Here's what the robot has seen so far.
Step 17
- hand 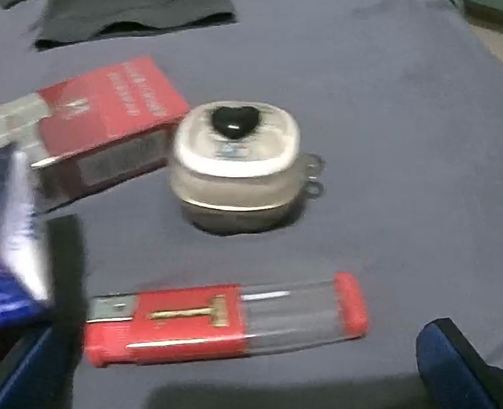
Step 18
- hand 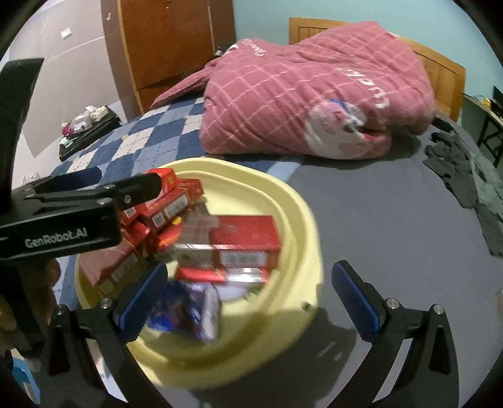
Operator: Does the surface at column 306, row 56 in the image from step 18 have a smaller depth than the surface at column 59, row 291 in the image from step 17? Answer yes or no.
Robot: no
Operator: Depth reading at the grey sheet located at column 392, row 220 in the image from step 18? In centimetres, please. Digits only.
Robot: 23
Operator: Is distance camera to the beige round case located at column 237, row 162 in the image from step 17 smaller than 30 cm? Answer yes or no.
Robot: yes
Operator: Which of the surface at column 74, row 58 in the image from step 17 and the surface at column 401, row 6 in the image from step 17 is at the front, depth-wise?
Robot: surface at column 74, row 58 in the image from step 17
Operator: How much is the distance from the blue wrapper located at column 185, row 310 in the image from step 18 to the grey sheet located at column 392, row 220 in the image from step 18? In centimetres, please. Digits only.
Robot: 29
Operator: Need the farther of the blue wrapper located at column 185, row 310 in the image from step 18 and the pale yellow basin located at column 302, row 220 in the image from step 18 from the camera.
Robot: pale yellow basin
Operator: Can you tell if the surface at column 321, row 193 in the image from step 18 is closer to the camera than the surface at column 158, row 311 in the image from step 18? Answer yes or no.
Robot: no
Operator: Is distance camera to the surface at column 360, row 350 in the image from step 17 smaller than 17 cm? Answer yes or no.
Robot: yes
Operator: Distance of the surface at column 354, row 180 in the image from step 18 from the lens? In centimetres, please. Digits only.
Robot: 29
